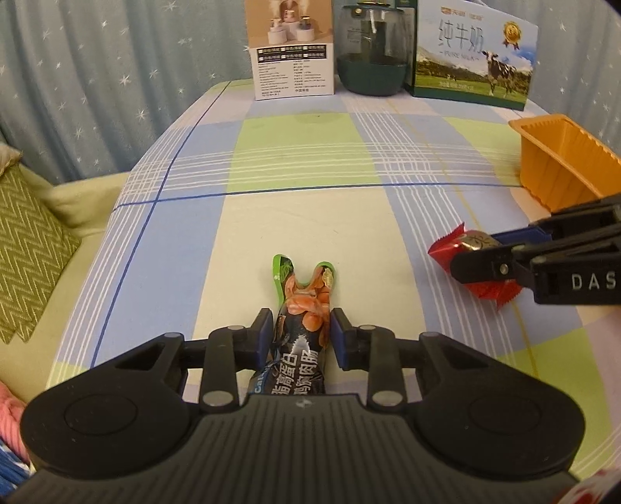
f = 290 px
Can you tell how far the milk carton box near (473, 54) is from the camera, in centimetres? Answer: 36.3cm.
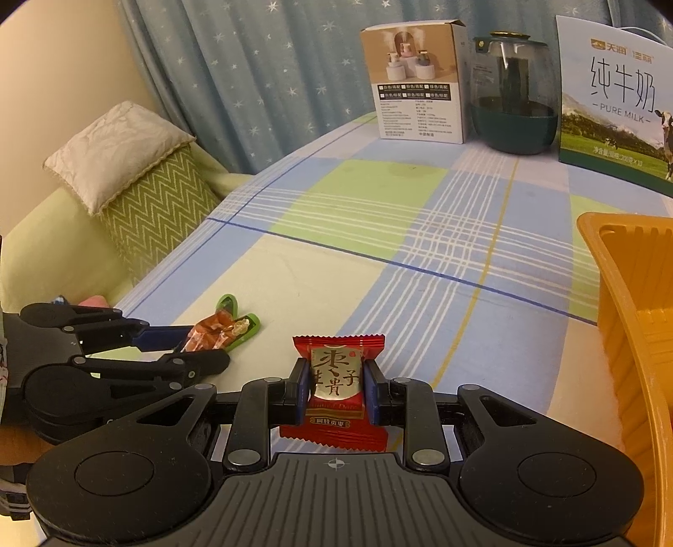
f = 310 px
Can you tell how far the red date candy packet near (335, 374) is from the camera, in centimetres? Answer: 13.2cm.
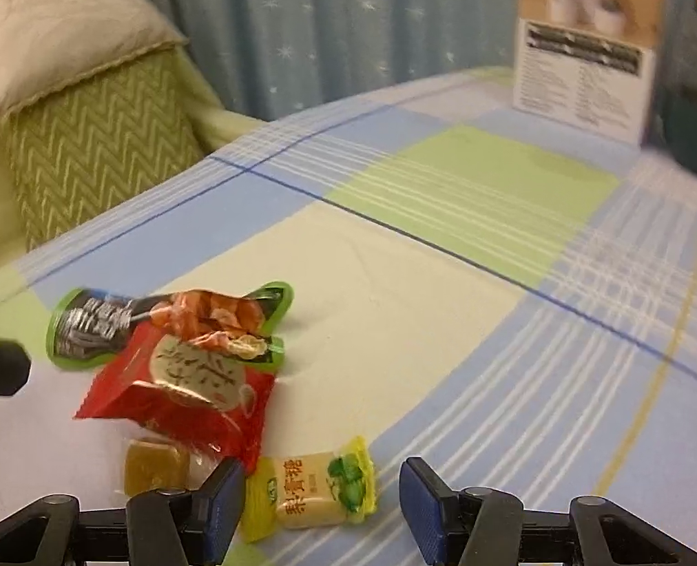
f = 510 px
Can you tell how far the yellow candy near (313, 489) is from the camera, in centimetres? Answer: 15.2cm.
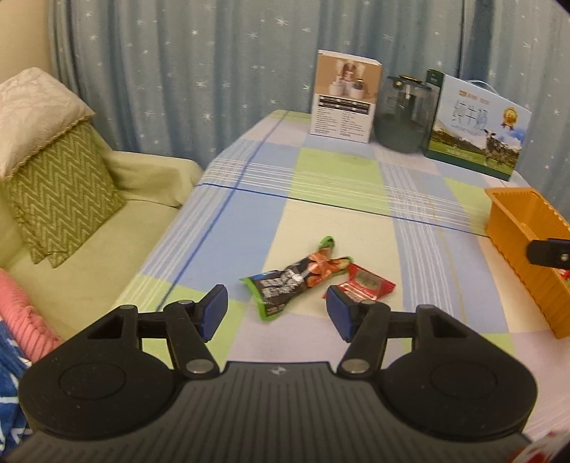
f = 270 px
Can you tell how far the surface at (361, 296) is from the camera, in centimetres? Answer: 20.6cm.
